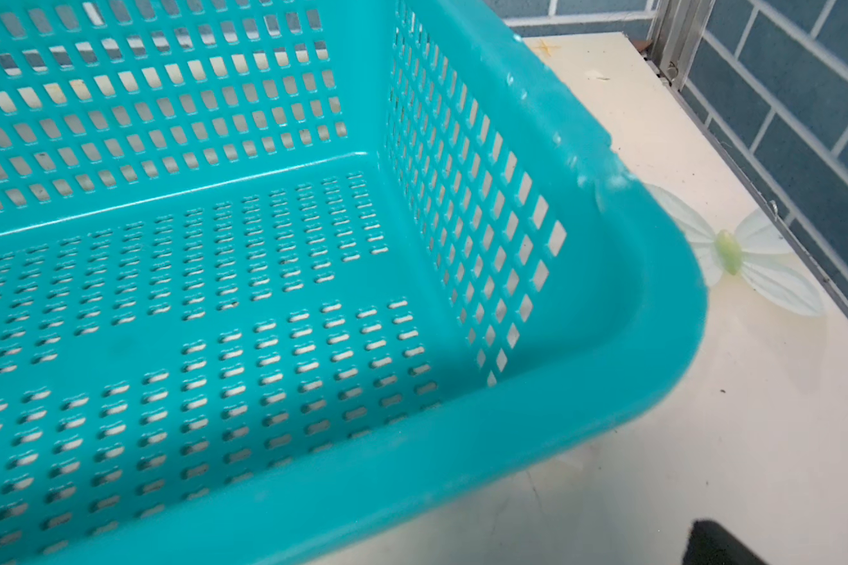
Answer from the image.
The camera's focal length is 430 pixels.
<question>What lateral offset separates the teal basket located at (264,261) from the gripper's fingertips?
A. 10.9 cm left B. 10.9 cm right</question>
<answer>A</answer>
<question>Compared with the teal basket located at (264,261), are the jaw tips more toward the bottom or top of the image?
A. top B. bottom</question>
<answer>B</answer>
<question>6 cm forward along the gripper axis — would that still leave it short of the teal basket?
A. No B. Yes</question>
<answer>B</answer>
